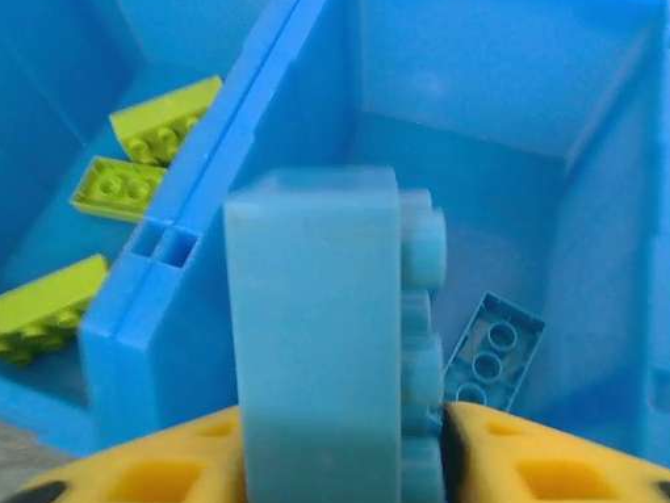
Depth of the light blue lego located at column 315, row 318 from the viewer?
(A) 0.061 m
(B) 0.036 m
A
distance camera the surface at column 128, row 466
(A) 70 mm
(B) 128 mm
A
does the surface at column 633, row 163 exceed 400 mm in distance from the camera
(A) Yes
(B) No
B
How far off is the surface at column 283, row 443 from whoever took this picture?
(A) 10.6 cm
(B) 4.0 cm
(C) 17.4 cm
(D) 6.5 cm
D
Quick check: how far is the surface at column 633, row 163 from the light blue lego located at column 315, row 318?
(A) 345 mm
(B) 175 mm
B
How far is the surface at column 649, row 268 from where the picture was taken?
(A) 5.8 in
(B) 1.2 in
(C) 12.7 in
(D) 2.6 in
A
